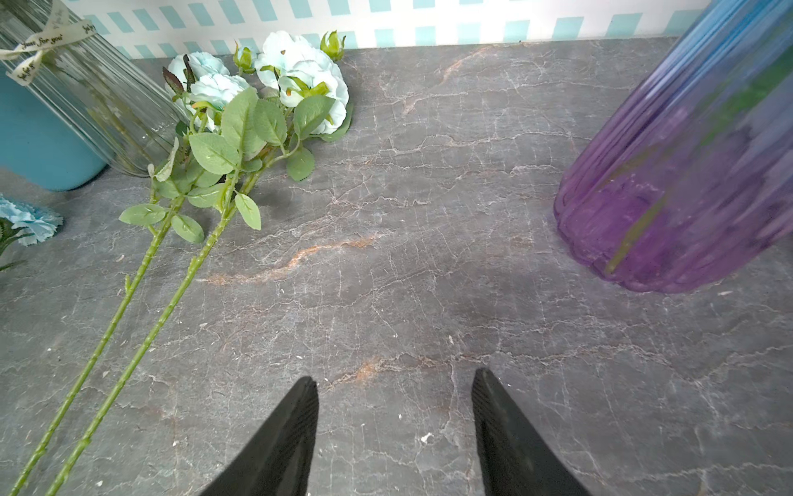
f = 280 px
1. A hand reaching in from which edge of the photo is more likely to knock the purple-blue vase, right or left?
(A) right
(B) left
(A)
2. To drag the purple-blue vase toward the centre of the photo, which way should it be pulled, left or right?
(A) right
(B) left
(B)
